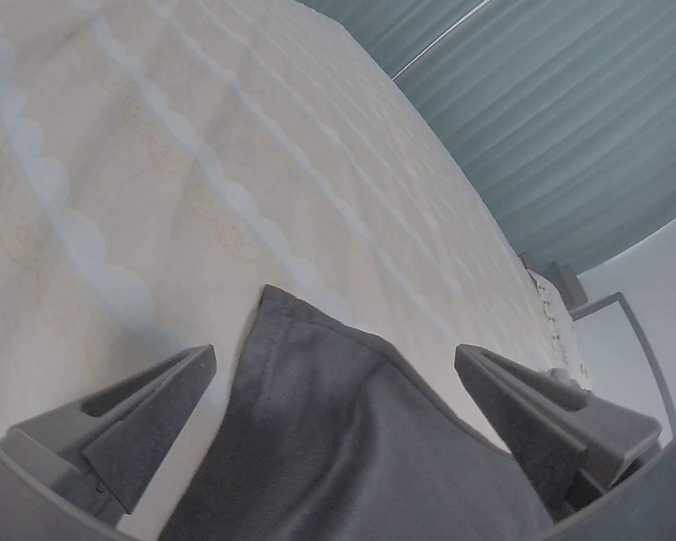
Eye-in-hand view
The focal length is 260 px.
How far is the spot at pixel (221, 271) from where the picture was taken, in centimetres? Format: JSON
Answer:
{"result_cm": 11.2}
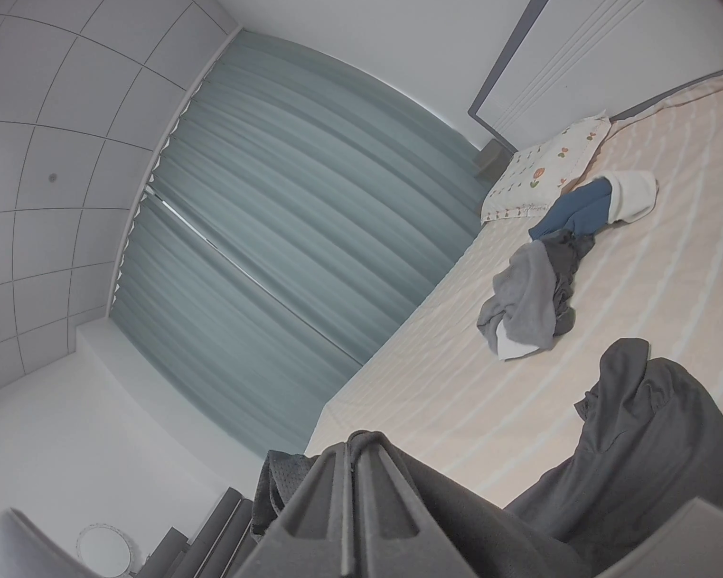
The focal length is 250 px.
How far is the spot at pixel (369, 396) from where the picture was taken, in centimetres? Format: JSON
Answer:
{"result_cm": 98.8}
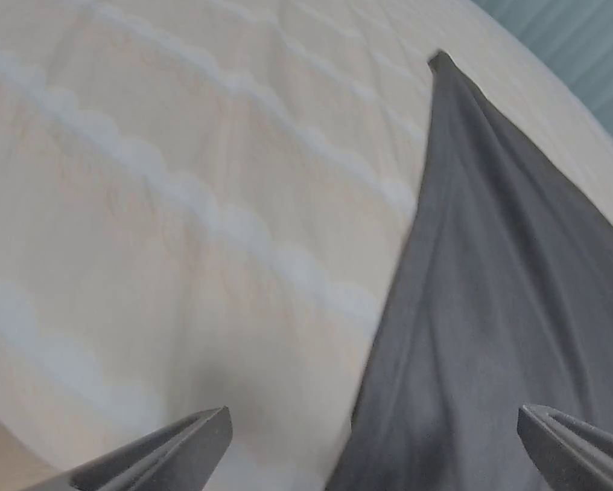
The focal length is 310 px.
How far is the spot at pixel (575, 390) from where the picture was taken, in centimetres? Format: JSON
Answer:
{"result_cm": 13.6}
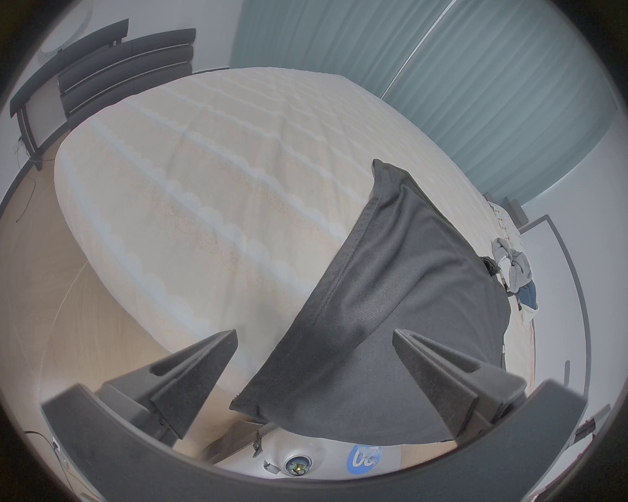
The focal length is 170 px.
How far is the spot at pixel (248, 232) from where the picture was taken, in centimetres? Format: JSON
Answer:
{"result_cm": 14.7}
